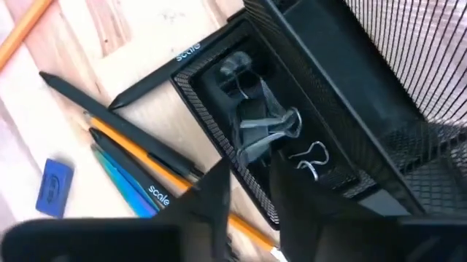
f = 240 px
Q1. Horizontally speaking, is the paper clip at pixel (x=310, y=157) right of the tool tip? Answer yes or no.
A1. yes

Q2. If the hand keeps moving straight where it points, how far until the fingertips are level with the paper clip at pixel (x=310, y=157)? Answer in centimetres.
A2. Something like 4.9cm.

